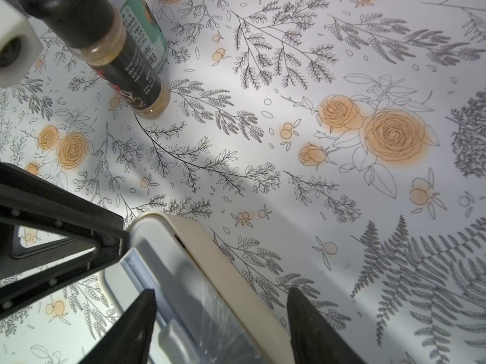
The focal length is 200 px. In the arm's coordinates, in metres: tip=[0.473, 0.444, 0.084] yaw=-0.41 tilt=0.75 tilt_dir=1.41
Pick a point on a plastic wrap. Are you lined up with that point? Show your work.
Plastic wrap: at (212, 320)
Going straight down, the gripper lands at: (221, 298)
Error right in the image ≈ -0.005 m
Error up in the image ≈ -0.010 m
Image right, in the arm's axes = (cos(yaw), sin(yaw)) = (cos(-0.41), sin(-0.41)) = (0.917, -0.399)
Image up, in the arm's axes = (-sin(yaw), cos(yaw)) = (0.399, 0.917)
Move = error right * image right + error up * image up = -0.005 * (0.917, -0.399) + (-0.010) * (0.399, 0.917) = (-0.009, -0.007) m
Goal = tip + move = (0.473, 0.444) + (-0.009, -0.007) = (0.464, 0.437) m
Distance to move = sqrt((-0.009)^2 + (-0.007)^2) = 0.011 m
Lined up (within 0.02 m)? 0.011 < 0.02, so yes
